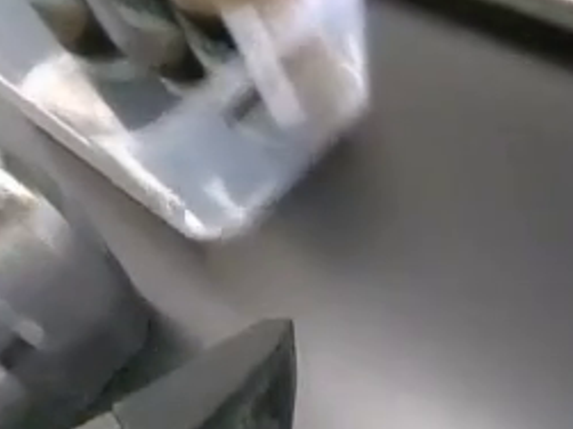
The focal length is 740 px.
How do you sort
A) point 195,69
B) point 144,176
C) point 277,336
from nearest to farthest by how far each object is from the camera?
point 277,336, point 144,176, point 195,69

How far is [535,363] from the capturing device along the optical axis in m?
0.284

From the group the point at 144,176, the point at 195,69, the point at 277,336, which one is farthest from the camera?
the point at 195,69

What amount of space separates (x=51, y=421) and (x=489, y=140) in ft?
0.744

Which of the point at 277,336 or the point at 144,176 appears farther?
the point at 144,176

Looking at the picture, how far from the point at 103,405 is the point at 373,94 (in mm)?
196

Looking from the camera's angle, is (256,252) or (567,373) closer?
(567,373)

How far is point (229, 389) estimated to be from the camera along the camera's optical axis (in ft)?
0.274

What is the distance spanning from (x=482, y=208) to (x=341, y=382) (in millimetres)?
101

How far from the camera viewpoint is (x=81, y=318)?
305 mm

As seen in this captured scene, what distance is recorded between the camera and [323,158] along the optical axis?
1.237 ft

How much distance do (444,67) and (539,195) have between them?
0.099 meters

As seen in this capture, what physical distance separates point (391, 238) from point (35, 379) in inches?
6.05

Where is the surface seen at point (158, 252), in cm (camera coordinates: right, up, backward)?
(-5.8, -1.8, -37.3)

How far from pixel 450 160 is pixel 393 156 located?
0.028 m

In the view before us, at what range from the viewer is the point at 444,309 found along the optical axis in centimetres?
31.0

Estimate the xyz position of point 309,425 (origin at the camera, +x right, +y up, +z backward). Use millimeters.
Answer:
(10, -83, -299)

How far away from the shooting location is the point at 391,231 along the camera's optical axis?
1.116 feet

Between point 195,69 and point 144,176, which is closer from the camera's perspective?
point 144,176

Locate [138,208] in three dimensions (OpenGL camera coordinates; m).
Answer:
(-0.071, 0.003, -0.393)

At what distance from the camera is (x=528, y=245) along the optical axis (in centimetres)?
31.5

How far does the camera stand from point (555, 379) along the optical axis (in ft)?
0.911

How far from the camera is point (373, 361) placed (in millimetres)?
306
